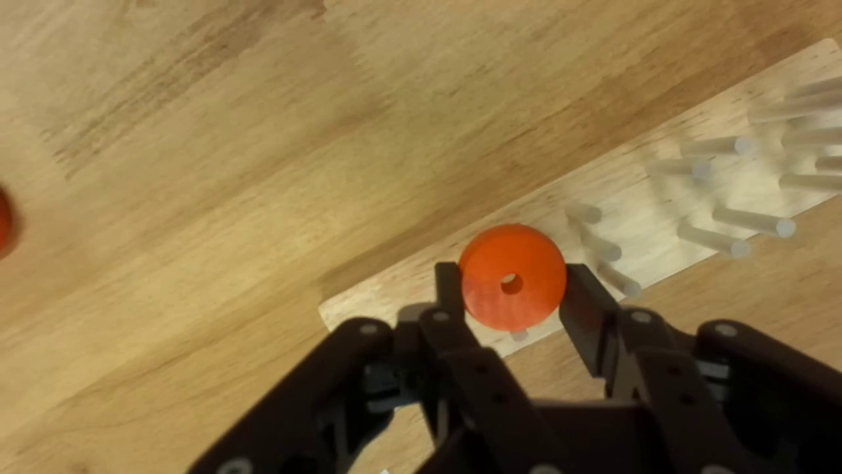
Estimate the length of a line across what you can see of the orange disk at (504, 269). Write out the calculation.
True span ≈ 3.7 cm
Endpoints: (478, 234), (544, 320)
Apparent span = √((544 − 478)² + (320 − 234)²) = 108 px
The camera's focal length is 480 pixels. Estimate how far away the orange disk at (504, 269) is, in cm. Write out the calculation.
Distance from the camera = focal length × true span ÷ apparent span = 480 × 3.7 ÷ 108 = 16.4 cm
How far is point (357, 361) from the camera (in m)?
0.106
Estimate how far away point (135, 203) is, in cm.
20.4
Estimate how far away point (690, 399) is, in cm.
8.8
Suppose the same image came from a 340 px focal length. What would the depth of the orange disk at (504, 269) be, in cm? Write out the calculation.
Distance from the camera = focal length × true span ÷ apparent span = 340 × 3.7 ÷ 108 = 11.6 cm
